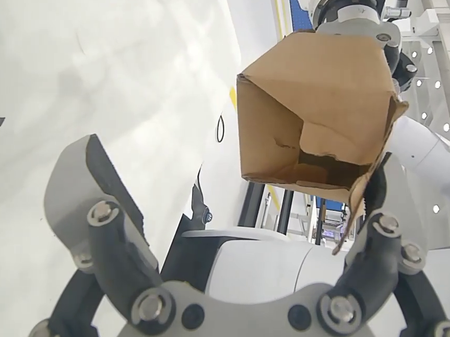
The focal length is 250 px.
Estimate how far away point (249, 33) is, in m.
2.280
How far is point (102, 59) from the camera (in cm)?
25.6
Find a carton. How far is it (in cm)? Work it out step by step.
Location: (317, 90)
Endpoints: (236, 86), (390, 132)
Size in pixels = sqrt((390 - 236)^2 + (132 - 86)^2) = 161 px
Real size ≈ 8.1 cm
Depth = focal length * real size / size in pixels = 250 * 8.1 / 161 = 12.6 cm
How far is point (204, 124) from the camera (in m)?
0.475
